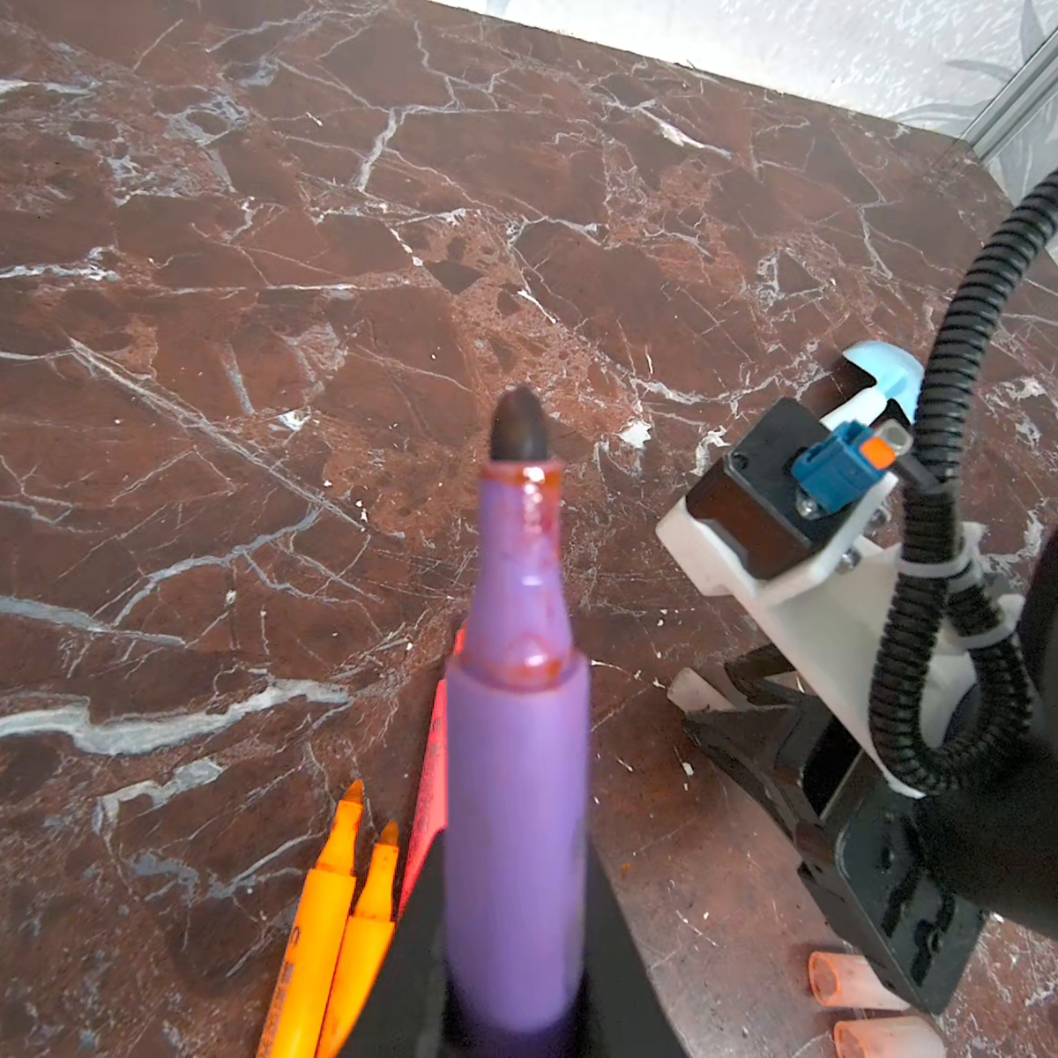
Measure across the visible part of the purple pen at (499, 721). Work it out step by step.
Physical size ≈ 1.4 cm
Edge pixels: (448, 721), (590, 722)
Apparent size = √((590 - 448)² + (722 - 721)²) = 142 px
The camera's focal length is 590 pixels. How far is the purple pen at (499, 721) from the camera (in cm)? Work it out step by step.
Depth = focal length · physical size / apparent size = 590 · 1.4 / 142 = 5.8 cm
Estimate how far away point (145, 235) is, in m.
0.279
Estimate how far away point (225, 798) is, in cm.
19.4
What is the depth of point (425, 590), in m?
0.246
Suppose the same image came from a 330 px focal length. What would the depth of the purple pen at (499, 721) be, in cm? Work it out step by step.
Depth = focal length · physical size / apparent size = 330 · 1.4 / 142 = 3.3 cm
